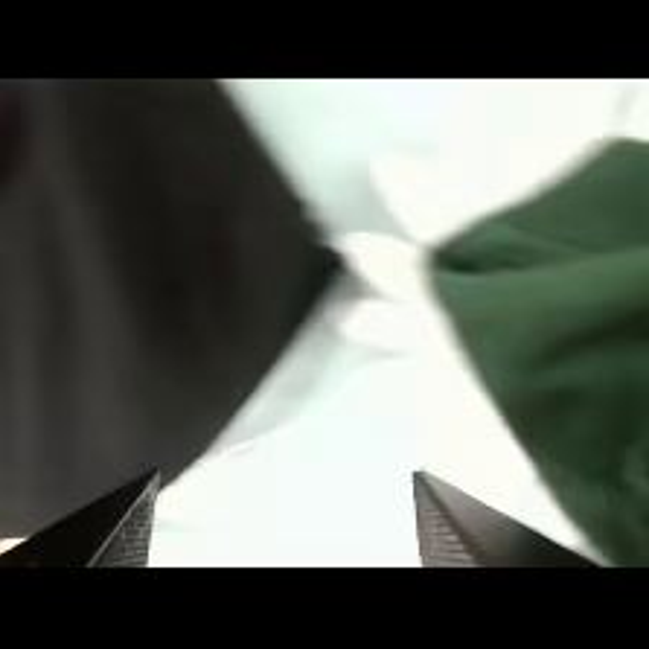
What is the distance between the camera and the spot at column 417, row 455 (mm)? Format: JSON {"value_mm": 207}
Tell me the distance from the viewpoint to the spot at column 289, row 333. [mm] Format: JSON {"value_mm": 205}
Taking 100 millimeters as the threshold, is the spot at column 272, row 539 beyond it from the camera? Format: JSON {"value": true}
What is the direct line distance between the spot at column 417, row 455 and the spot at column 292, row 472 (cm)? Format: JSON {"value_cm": 4.9}
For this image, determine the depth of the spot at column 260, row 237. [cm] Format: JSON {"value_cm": 19.4}
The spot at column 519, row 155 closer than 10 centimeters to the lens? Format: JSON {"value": false}
